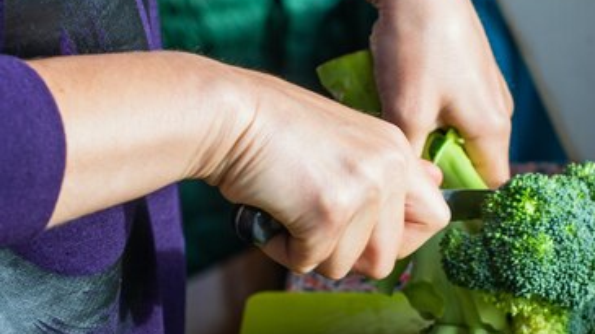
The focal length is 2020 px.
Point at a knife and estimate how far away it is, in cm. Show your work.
Pixel: (271, 228)
Edges: (235, 228), (489, 193)
Apparent size = sqrt((489 - 235)^2 + (228 - 193)^2) = 256 px
Actual size ≈ 11.0 cm
Depth = focal length * actual size / apparent size = 2020 * 11.0 / 256 = 86.8 cm
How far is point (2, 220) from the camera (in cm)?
73.2
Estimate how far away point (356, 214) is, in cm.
83.2
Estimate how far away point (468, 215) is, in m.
1.014
